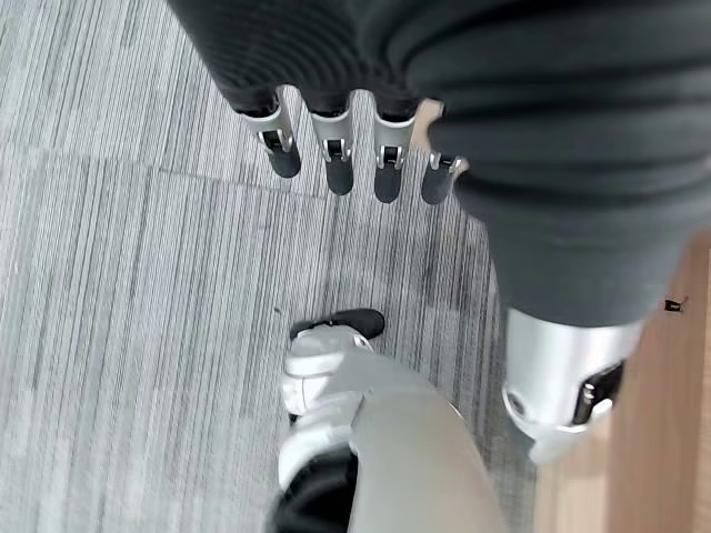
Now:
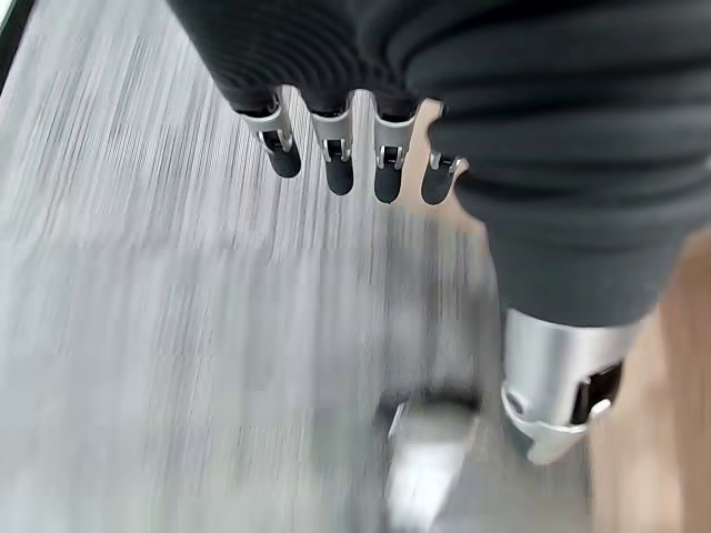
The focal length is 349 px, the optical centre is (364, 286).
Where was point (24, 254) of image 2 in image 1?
[33, 157]
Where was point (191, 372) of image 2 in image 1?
[211, 285]
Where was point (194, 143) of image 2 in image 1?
hidden
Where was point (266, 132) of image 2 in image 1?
on the gripper
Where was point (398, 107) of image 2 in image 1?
on the gripper
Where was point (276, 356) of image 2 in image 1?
[290, 277]
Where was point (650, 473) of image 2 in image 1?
hidden
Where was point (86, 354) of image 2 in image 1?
[107, 262]
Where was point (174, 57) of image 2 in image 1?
out of view
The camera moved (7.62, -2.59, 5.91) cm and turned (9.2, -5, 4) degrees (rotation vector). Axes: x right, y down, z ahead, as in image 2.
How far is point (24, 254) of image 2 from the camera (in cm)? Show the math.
In image 1: (33, 157)
Lens distortion: small
Corrected for the turn = (33, 157) rotated by (-9.2, 5, -4) degrees = (92, 244)
Disparity in x = 92 - 24 = 68 px
Pixels from centre = 92 - 364 = -272 px
Depth = (focal length * move right - pixels from centre * move ahead) / disparity = (349 * 7.62 - (-272) * 5.91) / 68 = (2659.38 - (-1607.52)) / 68 = 4266.9 / 68 = 62.7 cm
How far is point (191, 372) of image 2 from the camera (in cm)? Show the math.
In image 1: (211, 285)
Lens distortion: small
Corrected for the turn = (211, 285) rotated by (-9.2, 5, -4) degrees = (246, 350)
Disparity in x = 246 - 191 = 55 px
Pixels from centre = 246 - 364 = -118 px
Depth = (focal length * move right - pixels from centre * move ahead) / disparity = (349 * 7.62 - (-118) * 5.91) / 55 = (2659.38 - (-697.38)) / 55 = 3356.76 / 55 = 61.0 cm
